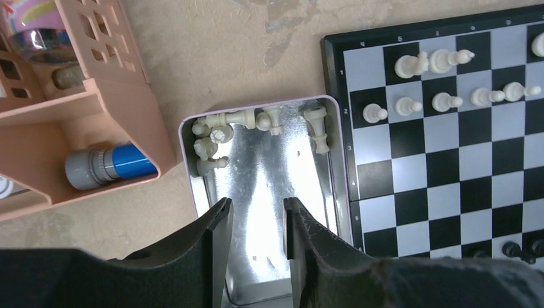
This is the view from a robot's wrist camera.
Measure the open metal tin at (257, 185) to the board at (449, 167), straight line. 0.174 m.
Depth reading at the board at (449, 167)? 0.248 m.
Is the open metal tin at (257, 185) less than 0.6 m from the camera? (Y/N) Y.
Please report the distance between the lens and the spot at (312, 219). 0.109 m.
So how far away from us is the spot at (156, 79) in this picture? 0.229 m.
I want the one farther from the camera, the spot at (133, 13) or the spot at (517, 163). The spot at (517, 163).
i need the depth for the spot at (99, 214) 0.245 m.
